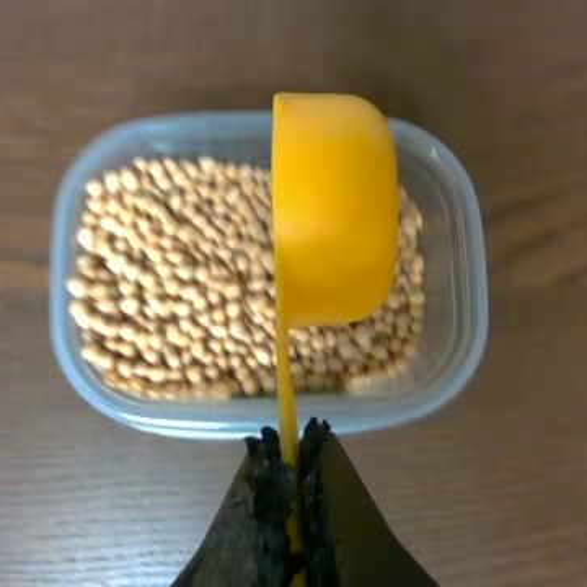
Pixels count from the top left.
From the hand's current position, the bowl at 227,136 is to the left.
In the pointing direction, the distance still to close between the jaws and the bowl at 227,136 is 0.140 metres.
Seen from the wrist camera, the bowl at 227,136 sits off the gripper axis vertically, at 0.040 metres up.
